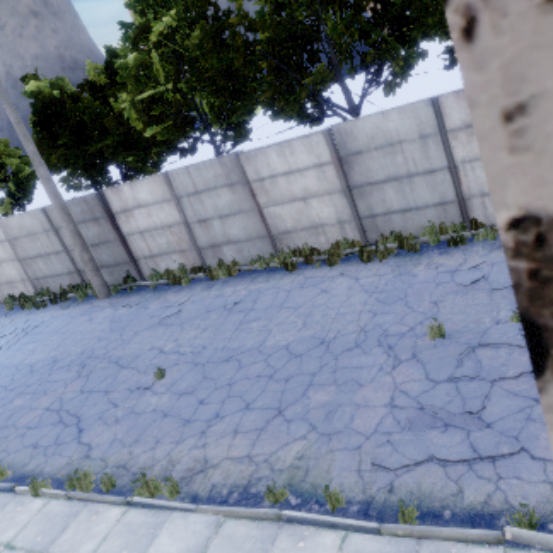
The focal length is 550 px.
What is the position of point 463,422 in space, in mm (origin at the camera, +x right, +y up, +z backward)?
(2850, -2181, -8303)

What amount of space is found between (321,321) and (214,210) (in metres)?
6.67

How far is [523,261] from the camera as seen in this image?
66 centimetres

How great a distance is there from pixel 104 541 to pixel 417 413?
5.26 metres

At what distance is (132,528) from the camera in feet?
29.8

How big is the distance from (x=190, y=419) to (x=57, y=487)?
8.73ft

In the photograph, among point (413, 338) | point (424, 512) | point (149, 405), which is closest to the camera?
point (424, 512)

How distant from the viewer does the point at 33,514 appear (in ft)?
34.1

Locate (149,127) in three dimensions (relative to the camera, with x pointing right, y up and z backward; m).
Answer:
(-4.74, 5.68, -20.52)

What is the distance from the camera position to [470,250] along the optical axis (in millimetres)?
13426

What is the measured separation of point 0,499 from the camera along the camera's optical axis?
11.2 metres

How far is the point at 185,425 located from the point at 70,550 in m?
2.78

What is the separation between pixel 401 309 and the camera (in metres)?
12.0

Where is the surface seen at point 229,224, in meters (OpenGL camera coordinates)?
(-1.49, 1.76, -17.88)

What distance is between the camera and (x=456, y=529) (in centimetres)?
663

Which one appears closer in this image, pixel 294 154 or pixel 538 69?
pixel 538 69

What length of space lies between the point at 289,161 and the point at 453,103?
4.85m

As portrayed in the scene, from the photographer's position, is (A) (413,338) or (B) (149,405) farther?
(B) (149,405)

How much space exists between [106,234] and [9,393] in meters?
6.68

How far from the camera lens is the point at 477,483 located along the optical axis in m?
7.27

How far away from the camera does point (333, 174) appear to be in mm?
15223

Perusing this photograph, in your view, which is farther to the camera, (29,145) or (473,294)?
(29,145)

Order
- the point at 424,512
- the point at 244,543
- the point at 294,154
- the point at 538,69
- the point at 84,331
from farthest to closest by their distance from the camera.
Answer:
the point at 84,331, the point at 294,154, the point at 244,543, the point at 424,512, the point at 538,69
